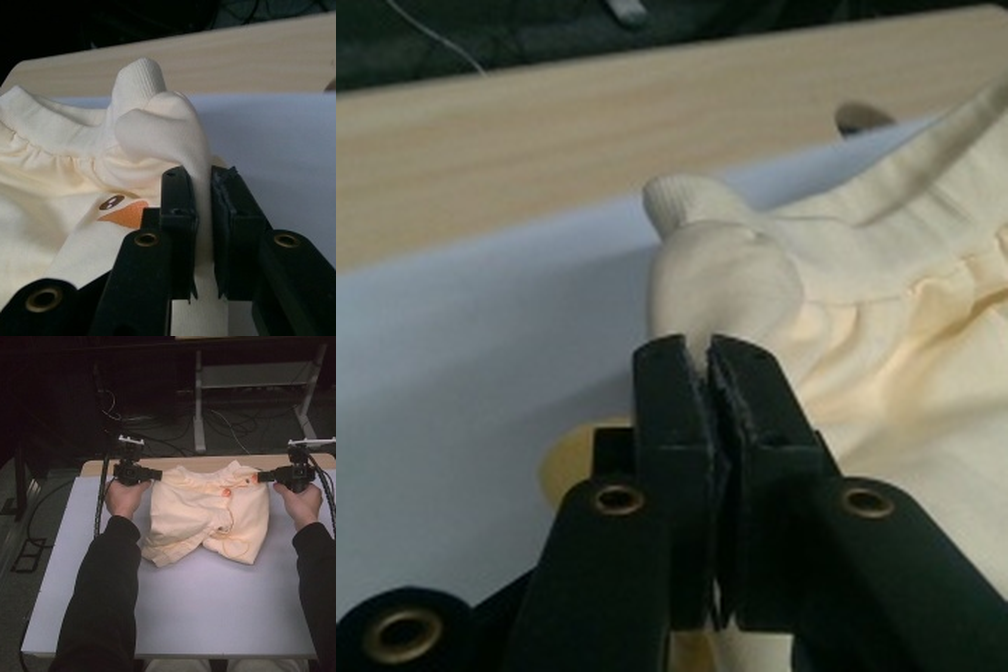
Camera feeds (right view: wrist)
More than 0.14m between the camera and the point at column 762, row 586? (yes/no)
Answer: no
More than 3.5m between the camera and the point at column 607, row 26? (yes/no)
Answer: no
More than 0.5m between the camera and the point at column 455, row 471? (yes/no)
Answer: no
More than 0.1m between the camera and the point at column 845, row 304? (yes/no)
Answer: yes
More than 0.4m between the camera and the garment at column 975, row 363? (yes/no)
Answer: no
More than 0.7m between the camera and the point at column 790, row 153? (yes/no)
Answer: no
